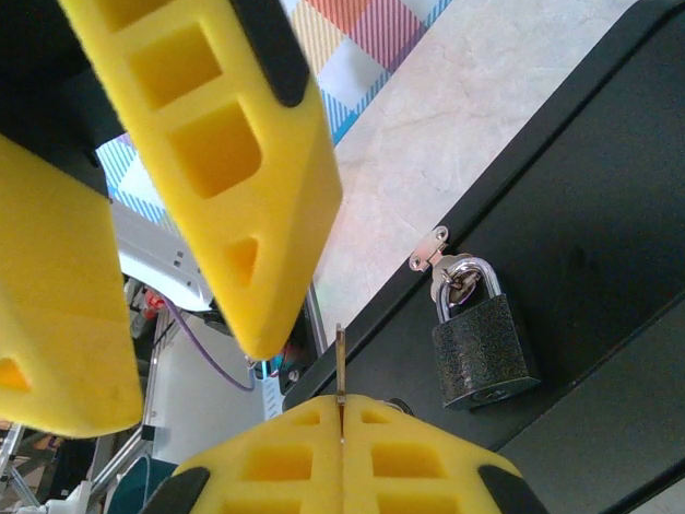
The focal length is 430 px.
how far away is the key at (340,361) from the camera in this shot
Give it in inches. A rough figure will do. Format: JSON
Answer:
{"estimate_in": 4}
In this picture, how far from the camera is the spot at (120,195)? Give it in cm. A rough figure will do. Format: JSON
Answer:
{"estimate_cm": 76}
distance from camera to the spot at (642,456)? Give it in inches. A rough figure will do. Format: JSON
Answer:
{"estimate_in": 4}
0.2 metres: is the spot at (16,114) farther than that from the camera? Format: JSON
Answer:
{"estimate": false}
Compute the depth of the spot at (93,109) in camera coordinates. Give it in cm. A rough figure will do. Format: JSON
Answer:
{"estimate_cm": 11}
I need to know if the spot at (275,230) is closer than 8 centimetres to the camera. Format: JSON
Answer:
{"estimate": true}
